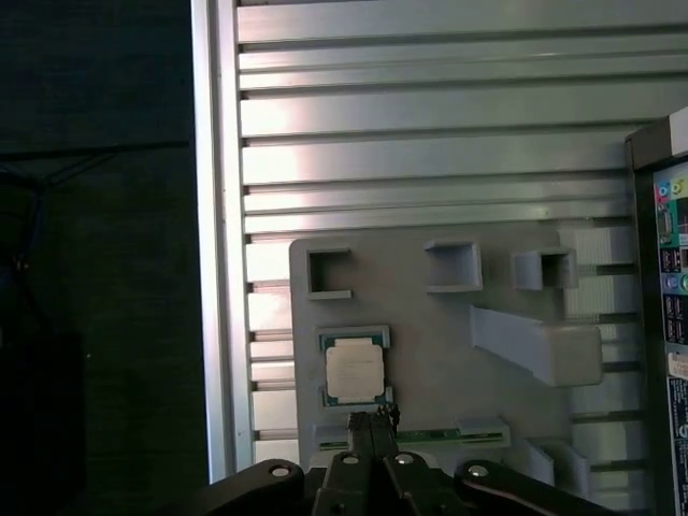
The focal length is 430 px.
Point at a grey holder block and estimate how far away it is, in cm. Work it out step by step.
Location: (550, 268)
Opposite edges: (511, 270), (576, 267)
Apparent size = √((576 - 511)² + (270 - 267)²) = 65 px
True size ≈ 4.6 cm
Depth = focal length × true size / apparent size = 430 × 4.6 / 65 = 30.4 cm
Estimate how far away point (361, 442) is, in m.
0.13
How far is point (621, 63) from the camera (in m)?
0.35
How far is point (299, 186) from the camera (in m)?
0.35
